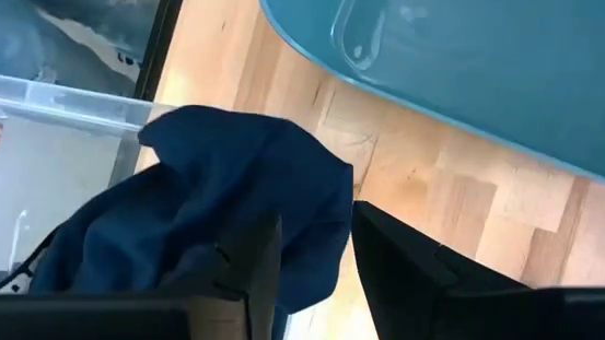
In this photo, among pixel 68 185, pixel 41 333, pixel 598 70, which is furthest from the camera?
pixel 68 185

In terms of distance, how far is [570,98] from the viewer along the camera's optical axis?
241mm

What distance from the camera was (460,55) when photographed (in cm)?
25.3

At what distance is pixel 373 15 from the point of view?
0.861ft

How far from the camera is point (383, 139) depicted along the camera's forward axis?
0.266m

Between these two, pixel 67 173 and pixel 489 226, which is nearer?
pixel 489 226

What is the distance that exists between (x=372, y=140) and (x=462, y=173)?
0.221 ft

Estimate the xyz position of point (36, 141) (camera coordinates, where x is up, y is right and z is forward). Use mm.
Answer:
(27, -250, 322)

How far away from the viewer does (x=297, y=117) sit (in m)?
0.278

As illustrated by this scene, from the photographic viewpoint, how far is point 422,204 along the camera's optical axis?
0.262 m

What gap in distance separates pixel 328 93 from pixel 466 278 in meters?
0.225

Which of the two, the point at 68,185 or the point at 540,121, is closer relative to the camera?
the point at 540,121

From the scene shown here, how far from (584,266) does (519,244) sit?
0.042m

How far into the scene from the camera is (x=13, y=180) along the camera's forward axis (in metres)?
0.328

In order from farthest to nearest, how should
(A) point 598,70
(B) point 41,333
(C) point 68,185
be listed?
(C) point 68,185
(A) point 598,70
(B) point 41,333

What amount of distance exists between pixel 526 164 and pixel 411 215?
8.5 cm

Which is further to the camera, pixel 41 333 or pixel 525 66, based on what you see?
pixel 525 66

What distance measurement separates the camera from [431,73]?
0.843 feet

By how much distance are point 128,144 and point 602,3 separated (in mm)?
366

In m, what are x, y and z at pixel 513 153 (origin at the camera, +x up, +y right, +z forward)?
(0.012, 0.147, 0.251)

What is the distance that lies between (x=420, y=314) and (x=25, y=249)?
15.28 inches

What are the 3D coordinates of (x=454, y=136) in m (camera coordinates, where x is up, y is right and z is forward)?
(0.024, 0.109, 0.258)

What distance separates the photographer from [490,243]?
0.254 m
